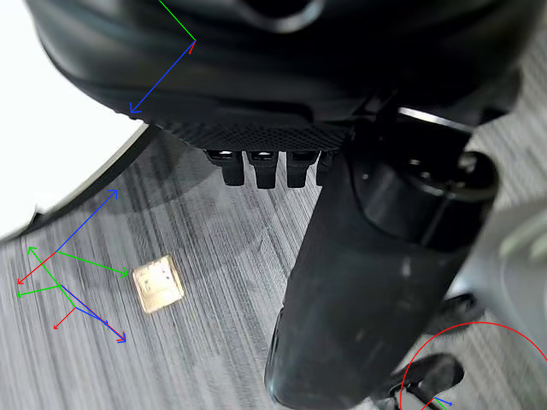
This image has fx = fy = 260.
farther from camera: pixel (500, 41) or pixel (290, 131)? pixel (290, 131)
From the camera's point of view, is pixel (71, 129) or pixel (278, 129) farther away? pixel (71, 129)
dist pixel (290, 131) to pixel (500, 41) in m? around 0.045m
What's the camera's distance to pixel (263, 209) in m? around 0.666m
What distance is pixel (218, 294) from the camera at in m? around 0.645m
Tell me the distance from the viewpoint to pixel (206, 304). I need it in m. around 0.644m
